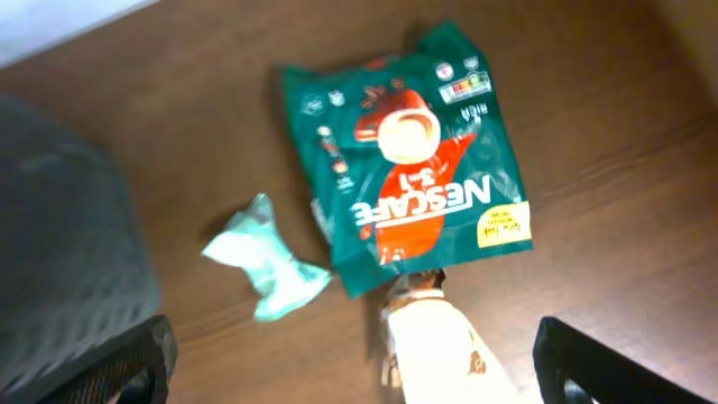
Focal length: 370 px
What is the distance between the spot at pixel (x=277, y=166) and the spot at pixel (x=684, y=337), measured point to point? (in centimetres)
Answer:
44.1
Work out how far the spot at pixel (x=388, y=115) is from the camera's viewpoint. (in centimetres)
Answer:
33.0
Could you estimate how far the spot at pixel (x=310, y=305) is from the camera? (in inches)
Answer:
15.0
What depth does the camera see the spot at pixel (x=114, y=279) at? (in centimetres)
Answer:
32.1
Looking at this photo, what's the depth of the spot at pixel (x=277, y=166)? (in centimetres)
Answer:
40.8
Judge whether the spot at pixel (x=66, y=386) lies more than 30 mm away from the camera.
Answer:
Yes.
